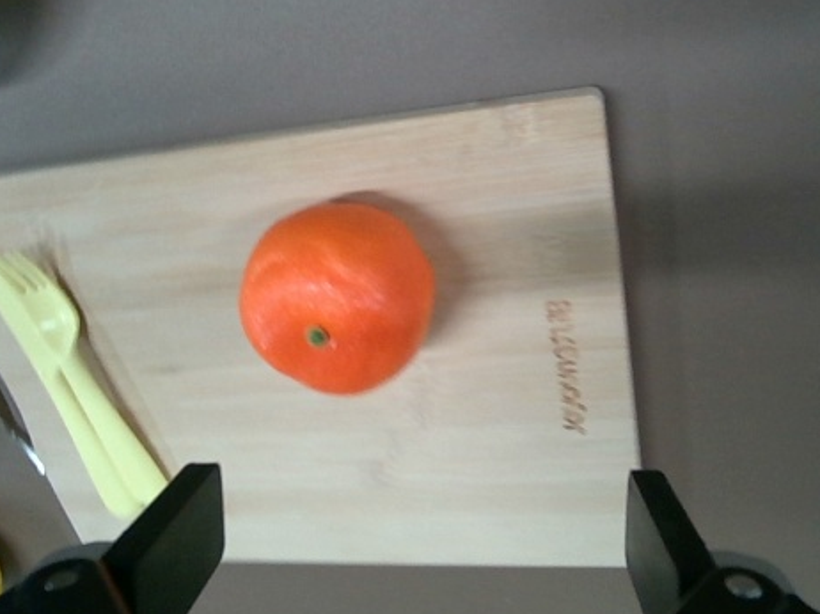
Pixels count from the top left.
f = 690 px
For alignment with the pale yellow fork at [54, 320], how should the TCP move across and up or down in its own frame in cm? Roughly is fine.
=> Jog 19 centimeters left and 1 centimeter up.
What is the Euclidean distance from the gripper fingertips to the orange at [336, 297] in cm? Roughly is fine.
=> The orange at [336, 297] is 9 centimeters away.
